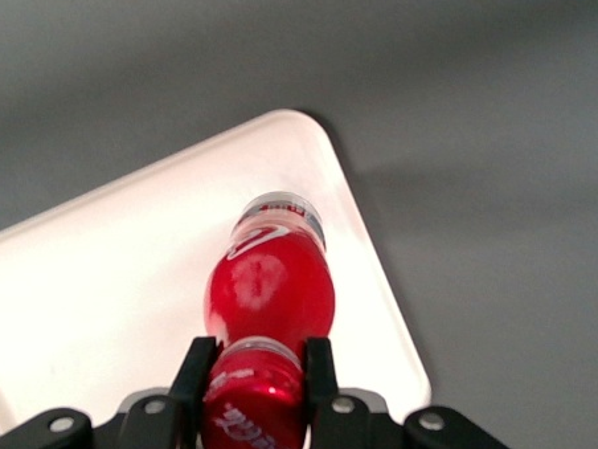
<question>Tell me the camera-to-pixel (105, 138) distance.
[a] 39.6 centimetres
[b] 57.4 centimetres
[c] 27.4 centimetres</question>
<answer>a</answer>
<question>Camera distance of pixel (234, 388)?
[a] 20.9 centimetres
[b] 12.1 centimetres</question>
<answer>b</answer>
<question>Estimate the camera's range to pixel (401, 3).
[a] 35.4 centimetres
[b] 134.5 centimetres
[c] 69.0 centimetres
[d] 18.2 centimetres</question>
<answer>a</answer>
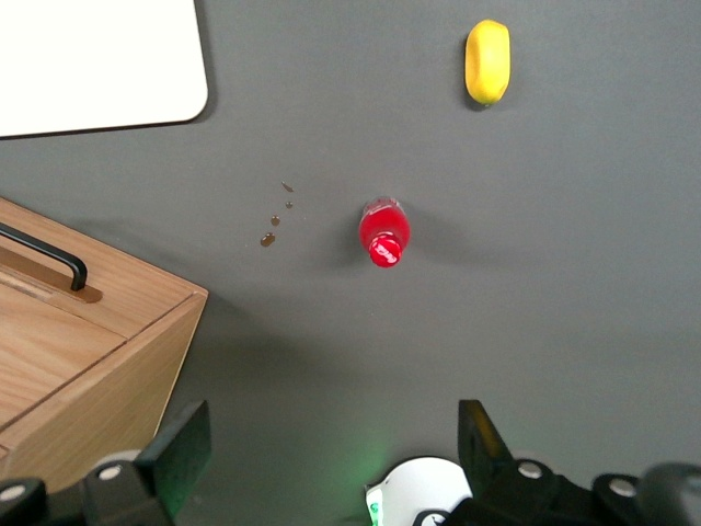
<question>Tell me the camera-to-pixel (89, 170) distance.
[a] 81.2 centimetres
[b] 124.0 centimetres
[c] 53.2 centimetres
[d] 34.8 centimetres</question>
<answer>c</answer>
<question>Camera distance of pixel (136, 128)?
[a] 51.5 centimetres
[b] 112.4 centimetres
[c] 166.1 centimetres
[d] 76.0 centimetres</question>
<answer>a</answer>
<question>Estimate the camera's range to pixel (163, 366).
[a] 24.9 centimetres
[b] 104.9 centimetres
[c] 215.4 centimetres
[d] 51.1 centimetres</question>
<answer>d</answer>
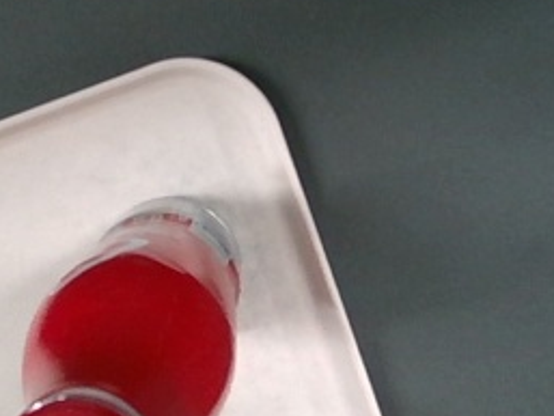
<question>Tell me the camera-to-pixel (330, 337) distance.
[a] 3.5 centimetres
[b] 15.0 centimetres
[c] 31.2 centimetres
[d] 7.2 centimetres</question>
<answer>c</answer>
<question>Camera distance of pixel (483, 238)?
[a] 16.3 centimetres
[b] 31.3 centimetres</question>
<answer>b</answer>
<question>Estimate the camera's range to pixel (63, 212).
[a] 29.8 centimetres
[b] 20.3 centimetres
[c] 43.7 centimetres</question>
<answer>a</answer>
